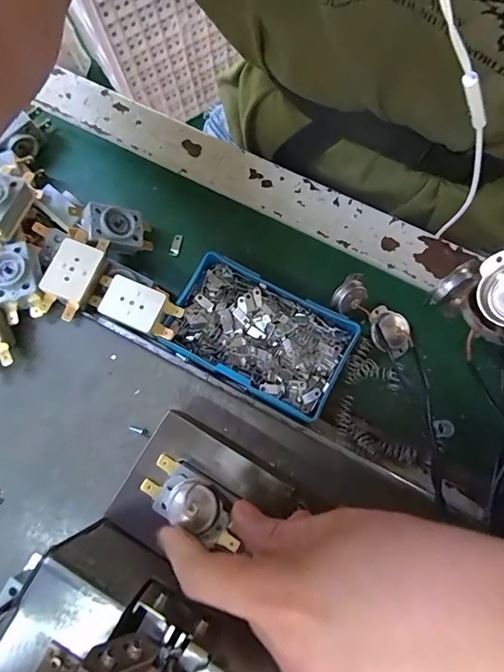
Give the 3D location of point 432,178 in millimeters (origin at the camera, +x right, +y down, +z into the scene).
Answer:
(131, -115, 317)

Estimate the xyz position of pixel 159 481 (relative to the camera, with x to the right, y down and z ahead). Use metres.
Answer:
(-0.050, 0.078, 0.235)

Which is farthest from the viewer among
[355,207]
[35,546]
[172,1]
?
[172,1]

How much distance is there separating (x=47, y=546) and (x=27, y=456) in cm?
5.4

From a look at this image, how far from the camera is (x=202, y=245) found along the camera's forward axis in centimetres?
32.1

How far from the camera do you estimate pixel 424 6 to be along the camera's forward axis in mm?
212

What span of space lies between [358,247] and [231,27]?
176 mm

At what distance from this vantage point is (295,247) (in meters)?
0.31

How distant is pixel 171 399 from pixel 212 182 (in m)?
0.17

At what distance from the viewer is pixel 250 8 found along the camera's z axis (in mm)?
278

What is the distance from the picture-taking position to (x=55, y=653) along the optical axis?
0.556 ft

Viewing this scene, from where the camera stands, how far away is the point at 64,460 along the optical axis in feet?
0.86

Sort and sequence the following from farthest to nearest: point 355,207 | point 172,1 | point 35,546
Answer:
point 172,1 > point 355,207 > point 35,546

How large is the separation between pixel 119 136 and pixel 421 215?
24.2 centimetres

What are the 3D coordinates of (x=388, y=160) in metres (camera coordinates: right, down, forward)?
(0.100, -0.129, 0.320)

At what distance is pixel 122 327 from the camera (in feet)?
0.94

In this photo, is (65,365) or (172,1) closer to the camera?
(65,365)

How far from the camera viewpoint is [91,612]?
0.17 m

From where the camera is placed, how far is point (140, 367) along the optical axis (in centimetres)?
27.3

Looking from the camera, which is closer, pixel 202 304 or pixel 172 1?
pixel 202 304

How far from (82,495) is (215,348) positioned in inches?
4.74

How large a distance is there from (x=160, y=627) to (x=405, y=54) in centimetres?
30.5

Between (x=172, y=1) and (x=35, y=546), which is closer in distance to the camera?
(x=35, y=546)
